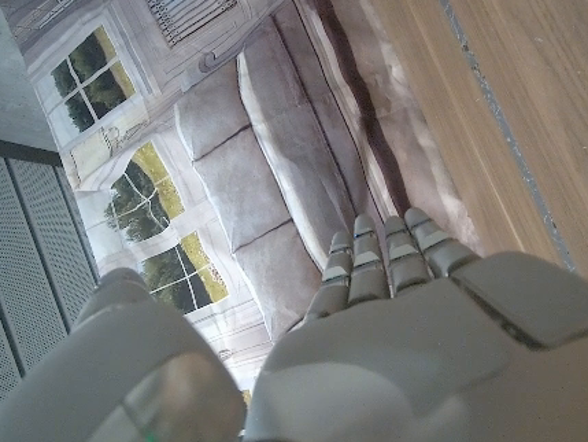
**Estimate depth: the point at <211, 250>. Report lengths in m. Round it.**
0.66 m.

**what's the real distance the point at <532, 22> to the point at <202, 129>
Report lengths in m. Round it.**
0.56 m.

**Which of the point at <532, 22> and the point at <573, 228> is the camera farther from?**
The point at <573, 228>.

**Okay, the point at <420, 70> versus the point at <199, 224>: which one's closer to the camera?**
The point at <420, 70>.

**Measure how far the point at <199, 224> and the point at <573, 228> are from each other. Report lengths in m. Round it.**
0.62 m.

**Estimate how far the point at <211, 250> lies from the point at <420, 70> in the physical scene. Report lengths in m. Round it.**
0.50 m.

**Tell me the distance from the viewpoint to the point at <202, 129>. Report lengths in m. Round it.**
0.64 m.

